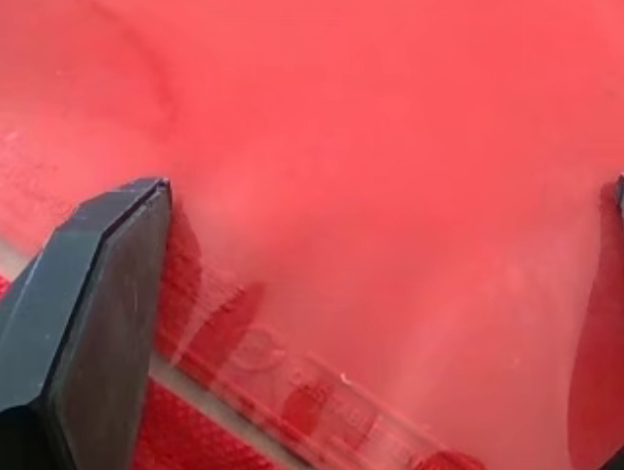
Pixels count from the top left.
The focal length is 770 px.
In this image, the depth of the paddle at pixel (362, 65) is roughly 5.3 in.
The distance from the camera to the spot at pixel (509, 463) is 4.7 in.
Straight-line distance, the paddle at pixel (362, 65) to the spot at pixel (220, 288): 1.8 in.
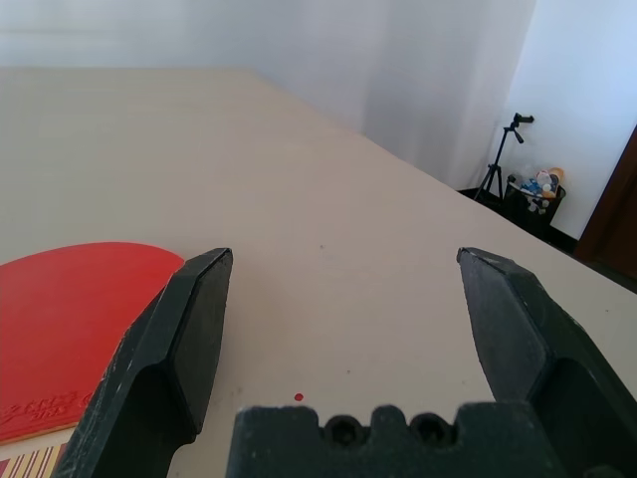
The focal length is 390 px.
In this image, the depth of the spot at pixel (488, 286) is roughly 3.9 in.
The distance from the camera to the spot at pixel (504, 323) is 3.6 in.
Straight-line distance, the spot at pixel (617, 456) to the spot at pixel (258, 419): 2.3 in.
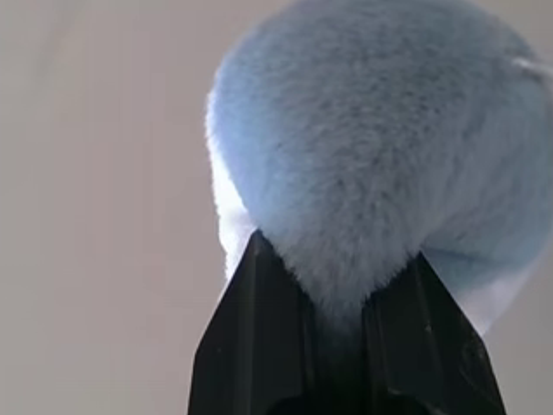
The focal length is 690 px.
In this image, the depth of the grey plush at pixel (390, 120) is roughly 4.4 in.
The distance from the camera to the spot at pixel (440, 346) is 3.5 in.
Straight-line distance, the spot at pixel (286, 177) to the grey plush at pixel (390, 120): 0.8 in.
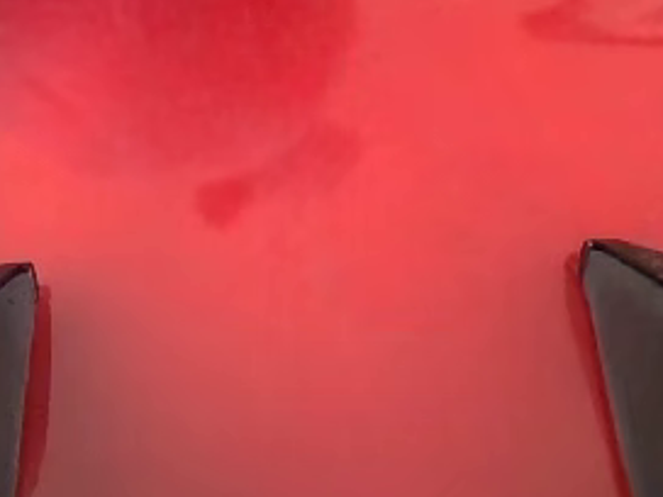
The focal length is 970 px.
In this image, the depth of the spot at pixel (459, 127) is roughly 5.7 in.
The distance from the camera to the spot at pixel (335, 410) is 5.0 in.
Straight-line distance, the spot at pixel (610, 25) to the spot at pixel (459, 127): 1.2 in.
